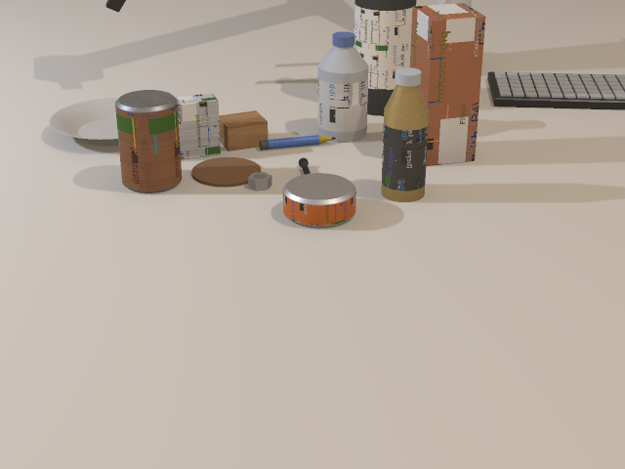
Prompt: camera to the point at (345, 137) distance pls
[feet] Digits only.
Response: 4.6

Prompt: distance from camera to the coaster located at (225, 171), in feet? Digits only.
Response: 4.3

Prompt: Depth to the point at (217, 107), please. [feet] Digits only.
Response: 4.4

Prompt: Depth to the box located at (449, 77), please. [feet] Digits only.
Response: 4.2

Prompt: What's the depth to the bottle located at (405, 139), in feet? Digits only.
Response: 3.9

